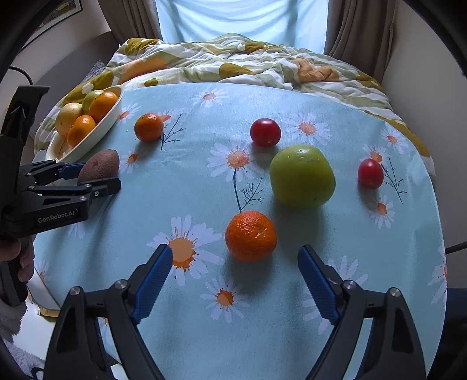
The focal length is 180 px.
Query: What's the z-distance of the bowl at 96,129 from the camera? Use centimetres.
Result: 18
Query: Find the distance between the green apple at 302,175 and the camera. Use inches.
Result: 4
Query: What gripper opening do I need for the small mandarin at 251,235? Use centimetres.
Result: 3
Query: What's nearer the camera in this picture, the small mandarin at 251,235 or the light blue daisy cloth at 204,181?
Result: small mandarin
